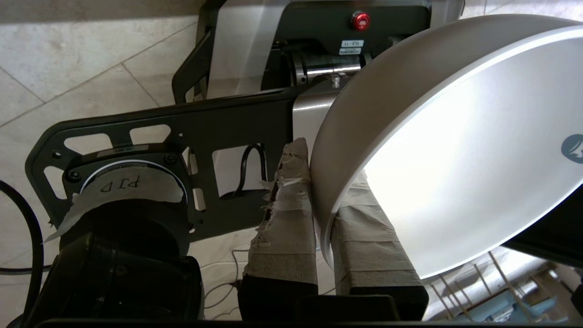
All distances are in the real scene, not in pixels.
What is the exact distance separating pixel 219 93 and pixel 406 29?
0.326 meters

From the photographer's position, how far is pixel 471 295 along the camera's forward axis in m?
2.432

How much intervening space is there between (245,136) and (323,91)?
0.305 ft

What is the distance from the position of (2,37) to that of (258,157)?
551 mm

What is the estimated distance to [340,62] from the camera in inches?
21.73

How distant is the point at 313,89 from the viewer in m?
0.307

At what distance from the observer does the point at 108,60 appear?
59.2cm

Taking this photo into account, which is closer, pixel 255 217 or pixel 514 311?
pixel 255 217

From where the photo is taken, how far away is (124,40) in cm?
57.8

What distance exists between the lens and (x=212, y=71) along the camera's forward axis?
0.454 metres

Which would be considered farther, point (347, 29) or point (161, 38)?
point (161, 38)

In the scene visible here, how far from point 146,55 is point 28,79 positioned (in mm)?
221

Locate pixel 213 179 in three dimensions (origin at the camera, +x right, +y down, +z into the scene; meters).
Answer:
(-0.082, 0.012, 0.305)

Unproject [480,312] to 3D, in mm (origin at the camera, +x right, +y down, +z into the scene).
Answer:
(1147, 890, 1790)

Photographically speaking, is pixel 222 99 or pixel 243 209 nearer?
pixel 222 99

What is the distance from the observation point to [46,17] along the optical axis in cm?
51.1

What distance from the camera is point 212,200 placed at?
31.6 centimetres
